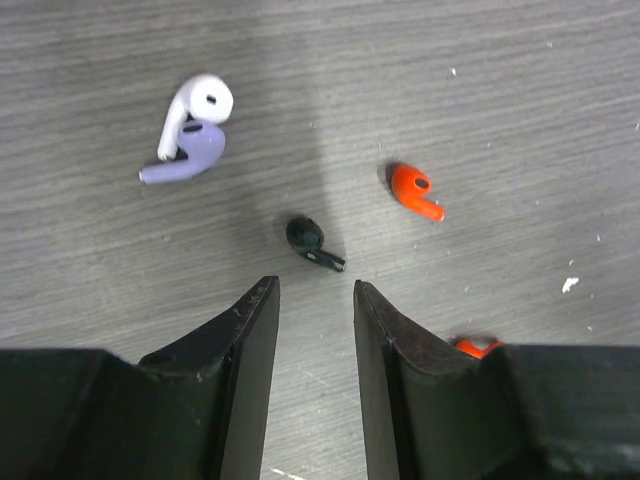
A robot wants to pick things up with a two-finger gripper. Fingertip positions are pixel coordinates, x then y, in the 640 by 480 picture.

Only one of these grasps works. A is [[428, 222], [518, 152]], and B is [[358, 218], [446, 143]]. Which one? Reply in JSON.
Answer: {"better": "B", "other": "slips"}

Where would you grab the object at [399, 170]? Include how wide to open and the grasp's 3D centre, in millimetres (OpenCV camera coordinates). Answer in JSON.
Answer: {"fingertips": [[370, 217], [444, 163]], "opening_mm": 38, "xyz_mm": [36, -21, 162]}

